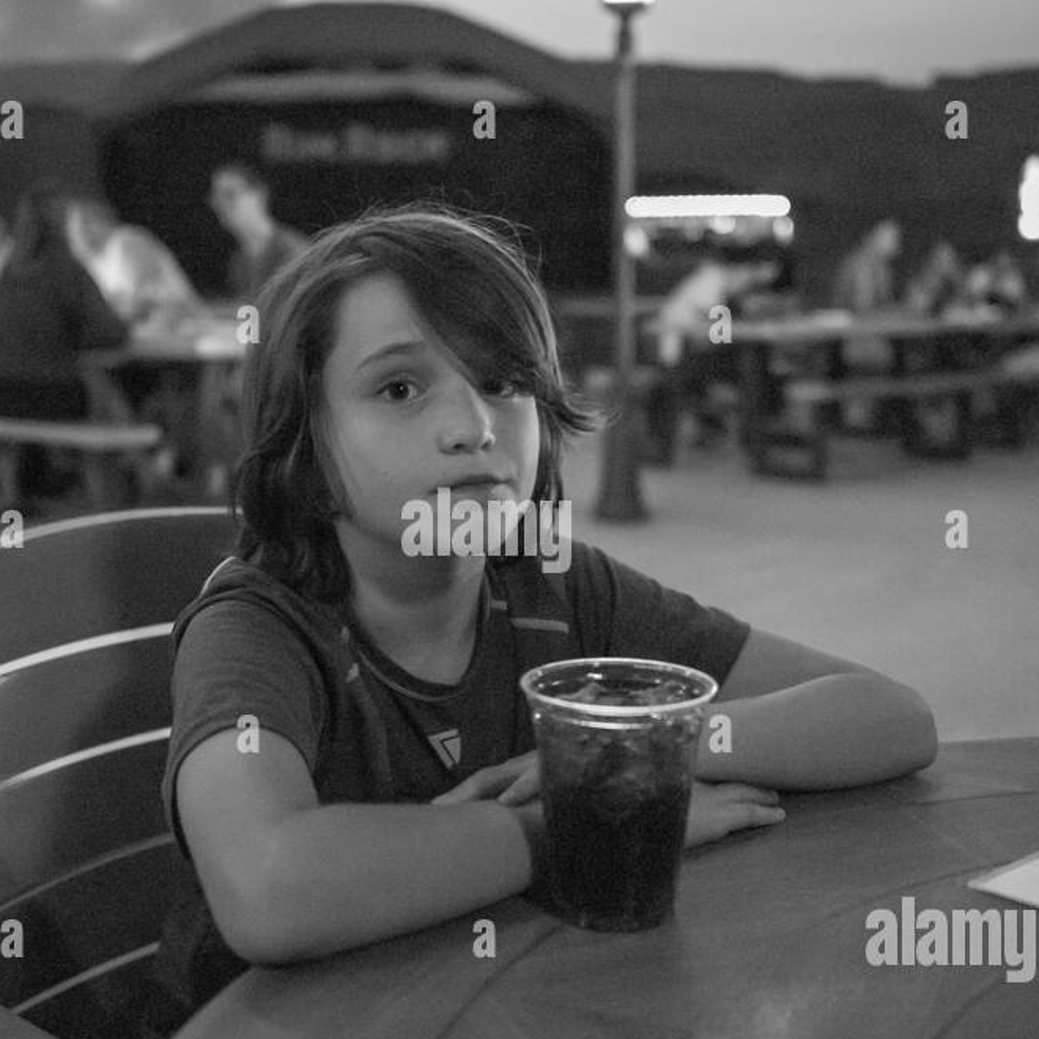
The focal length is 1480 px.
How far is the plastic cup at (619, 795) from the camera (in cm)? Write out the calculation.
Edges: (619, 657), (619, 933)
Real span: about 15.9 cm
Apparent span = 933 - 657 = 276 px
Depth = focal length * real span / apparent span = 1480 * 15.9 / 276 = 85.3 cm
